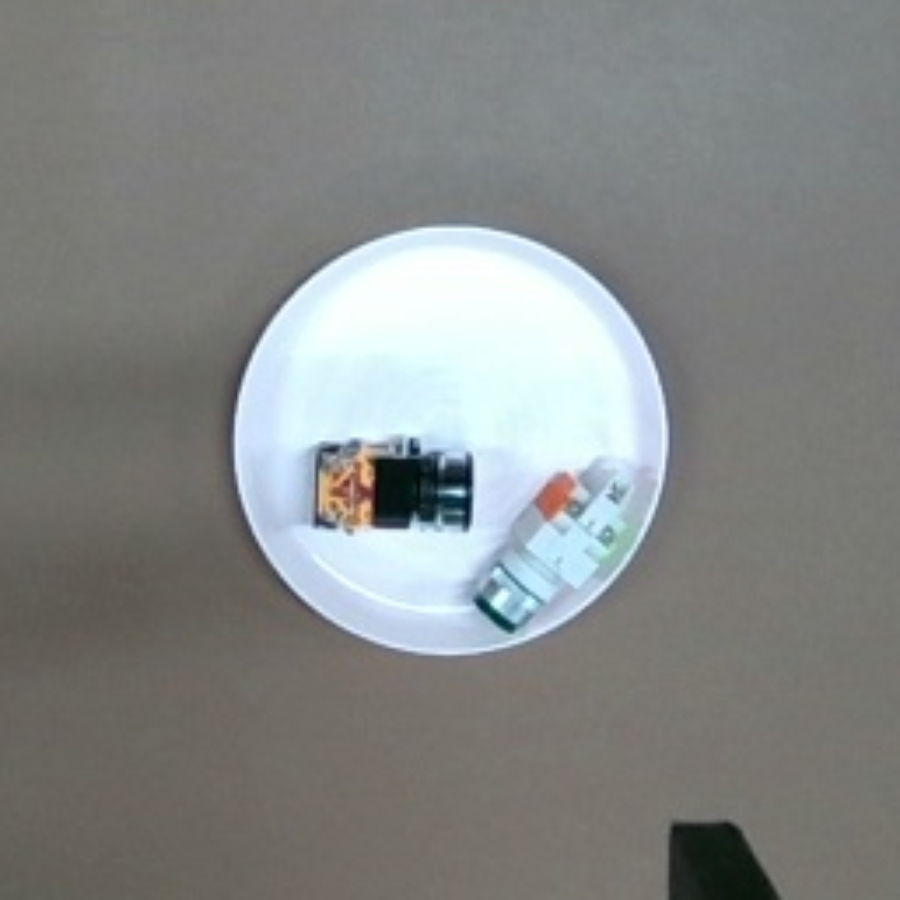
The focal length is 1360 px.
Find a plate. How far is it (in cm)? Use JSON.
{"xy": [439, 302], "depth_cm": 58.4}
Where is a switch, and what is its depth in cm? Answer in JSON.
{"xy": [386, 492], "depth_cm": 56.4}
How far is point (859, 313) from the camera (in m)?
0.592
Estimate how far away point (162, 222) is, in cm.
58.2
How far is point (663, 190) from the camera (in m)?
0.585
